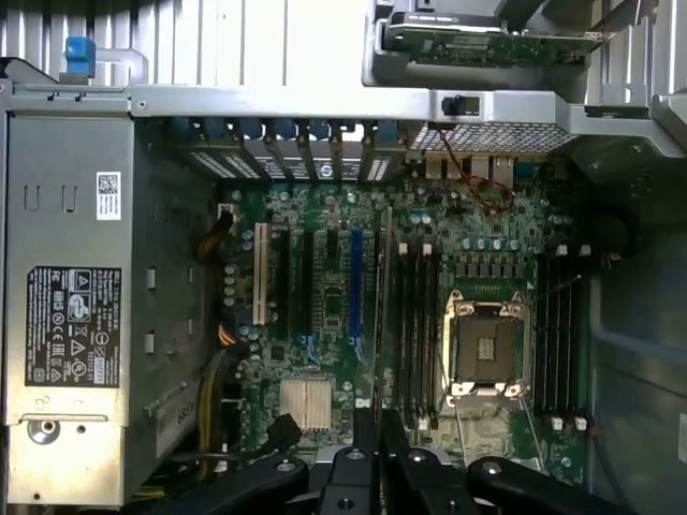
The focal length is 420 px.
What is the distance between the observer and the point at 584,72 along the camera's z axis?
391mm

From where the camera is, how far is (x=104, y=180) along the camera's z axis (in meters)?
0.223

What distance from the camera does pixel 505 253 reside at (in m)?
0.372

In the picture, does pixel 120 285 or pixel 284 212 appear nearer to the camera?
pixel 120 285

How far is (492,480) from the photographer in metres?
0.095

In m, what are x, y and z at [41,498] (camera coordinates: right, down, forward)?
(-0.161, 0.126, 0.223)

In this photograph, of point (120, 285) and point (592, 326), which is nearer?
point (120, 285)

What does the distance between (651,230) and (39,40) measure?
542 millimetres

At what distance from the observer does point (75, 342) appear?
8.76 inches

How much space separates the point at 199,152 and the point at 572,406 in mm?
369

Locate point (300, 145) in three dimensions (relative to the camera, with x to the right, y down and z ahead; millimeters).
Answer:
(-26, -73, 263)

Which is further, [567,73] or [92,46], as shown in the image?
[567,73]

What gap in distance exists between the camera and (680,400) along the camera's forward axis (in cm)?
27.1

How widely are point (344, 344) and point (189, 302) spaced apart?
136 mm

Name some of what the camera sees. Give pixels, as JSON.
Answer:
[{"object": "ram", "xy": [383, 321]}]

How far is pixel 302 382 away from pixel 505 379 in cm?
17.8

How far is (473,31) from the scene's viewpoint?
1.017 ft

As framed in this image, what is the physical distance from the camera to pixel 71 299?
0.222 m
